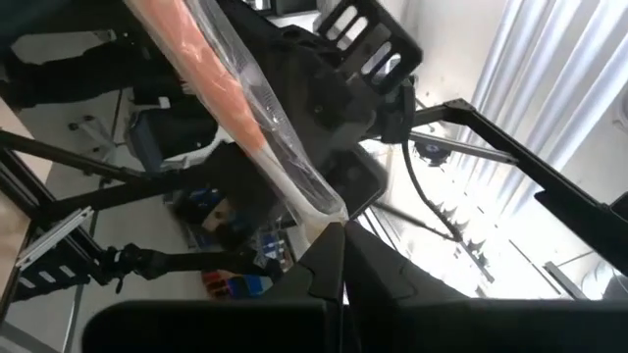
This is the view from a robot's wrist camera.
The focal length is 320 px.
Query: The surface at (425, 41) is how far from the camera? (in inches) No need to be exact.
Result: 114 inches
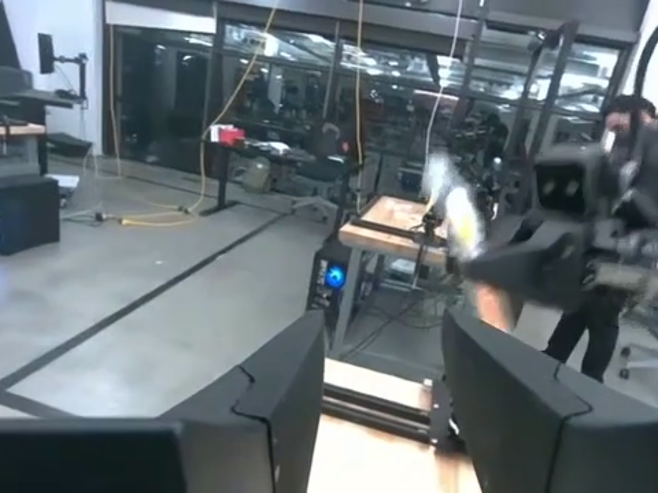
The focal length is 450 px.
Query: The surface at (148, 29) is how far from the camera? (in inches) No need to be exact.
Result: 189 inches
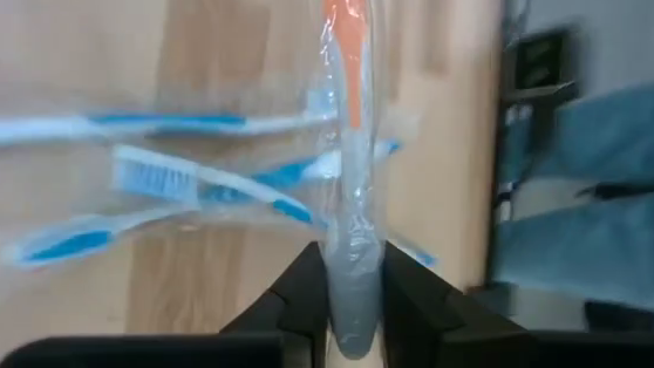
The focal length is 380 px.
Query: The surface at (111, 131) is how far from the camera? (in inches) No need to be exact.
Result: 5 inches
